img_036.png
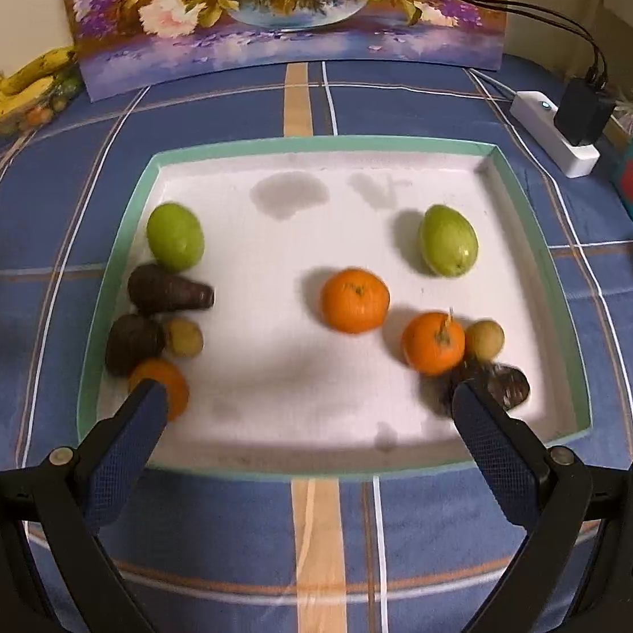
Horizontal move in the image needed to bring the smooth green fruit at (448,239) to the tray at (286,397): left.
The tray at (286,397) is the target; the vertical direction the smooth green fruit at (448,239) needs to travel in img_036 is down.
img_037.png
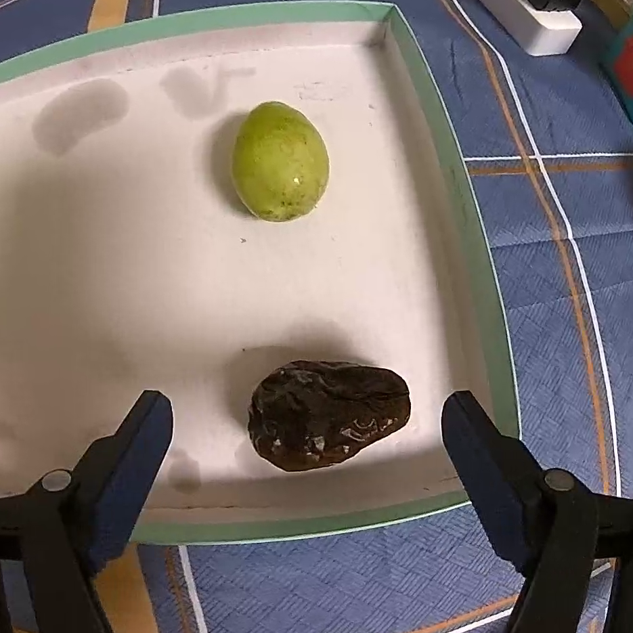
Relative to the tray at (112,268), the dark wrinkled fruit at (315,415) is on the right in the image.
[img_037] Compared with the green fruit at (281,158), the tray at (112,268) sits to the left in the photo.
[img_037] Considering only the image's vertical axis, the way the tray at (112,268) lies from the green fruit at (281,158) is down.
